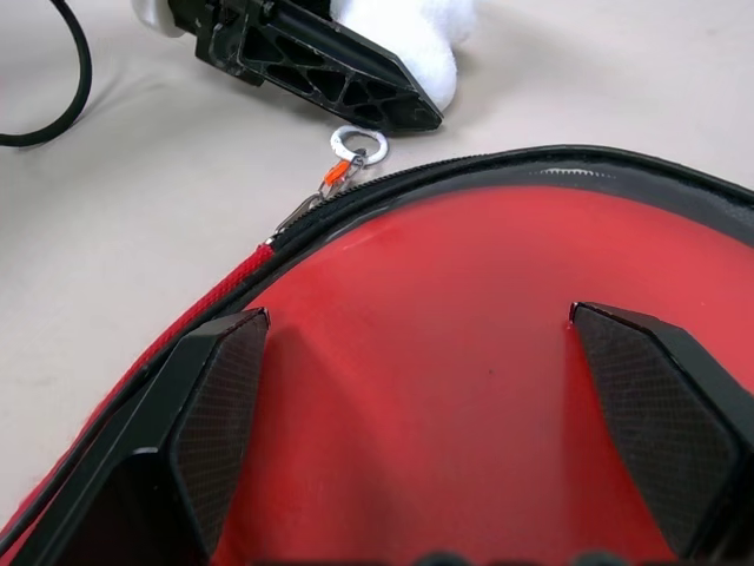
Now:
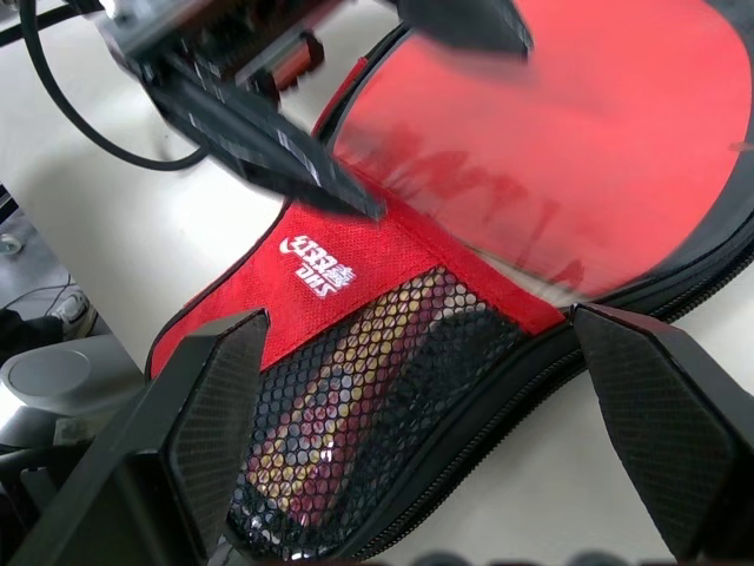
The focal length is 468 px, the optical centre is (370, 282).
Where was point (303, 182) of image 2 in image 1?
moved
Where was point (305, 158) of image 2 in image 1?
moved
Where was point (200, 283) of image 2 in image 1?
out of view
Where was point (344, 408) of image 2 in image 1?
out of view
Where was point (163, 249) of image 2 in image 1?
out of view
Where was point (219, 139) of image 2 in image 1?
moved
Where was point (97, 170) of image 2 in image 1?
out of view
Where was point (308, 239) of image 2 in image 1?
out of view
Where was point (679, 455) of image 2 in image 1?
on the gripper
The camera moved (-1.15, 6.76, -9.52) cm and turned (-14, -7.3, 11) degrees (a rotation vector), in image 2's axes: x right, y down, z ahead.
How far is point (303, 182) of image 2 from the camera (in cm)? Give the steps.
Match in image 1: it moved, so can't triangulate
Estimated depth ≈ 11.2 cm
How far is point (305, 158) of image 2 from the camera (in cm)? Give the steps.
Match in image 1: it moved, so can't triangulate
Estimated depth ≈ 11.1 cm
